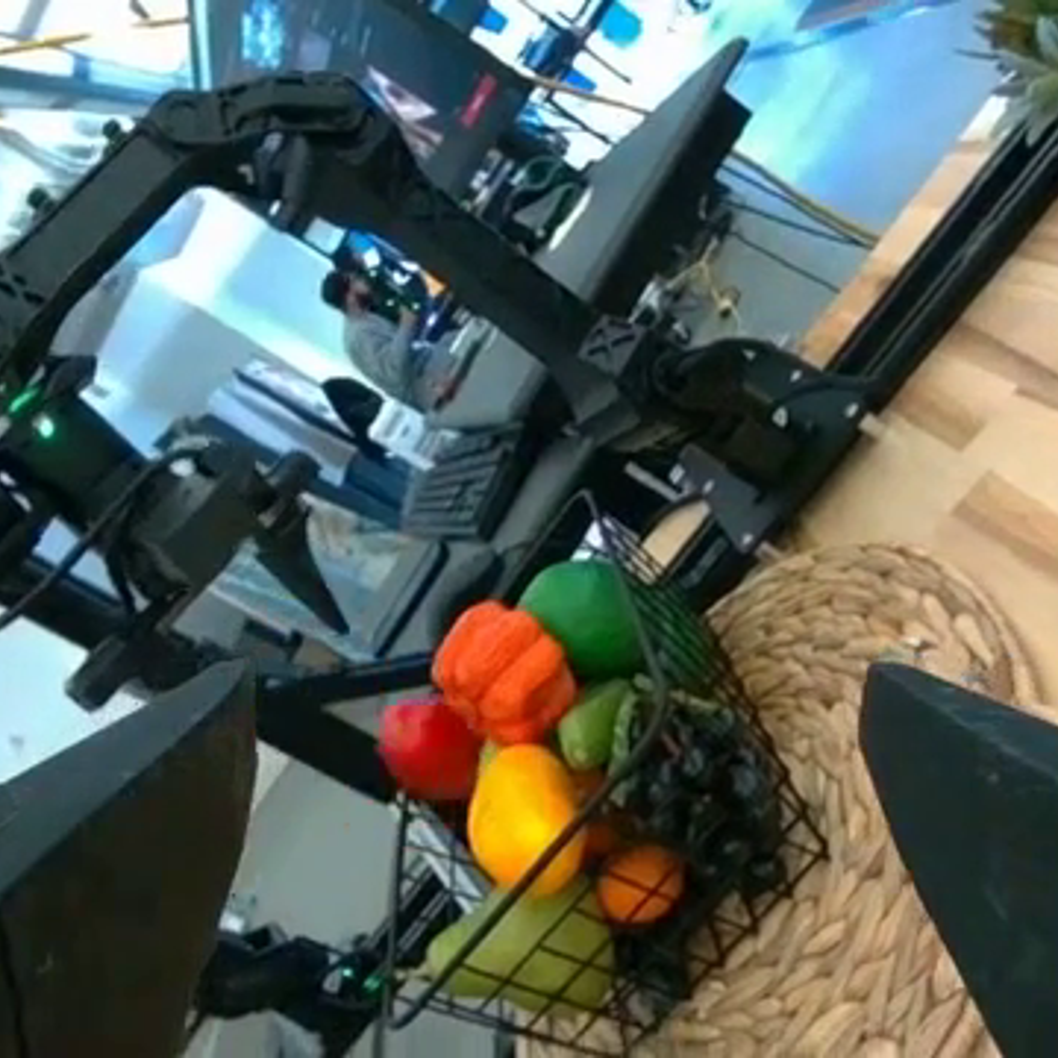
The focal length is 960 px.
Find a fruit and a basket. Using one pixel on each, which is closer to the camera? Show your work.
Fruit: pixel (427, 745), depth ≈ 59.3 cm
Basket: pixel (697, 794), depth ≈ 41.5 cm
Comparison: 41.5 < 59.3
Closer to the camera: basket
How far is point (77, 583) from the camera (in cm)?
66.8
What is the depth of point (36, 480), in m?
0.488
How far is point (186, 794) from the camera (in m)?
0.085
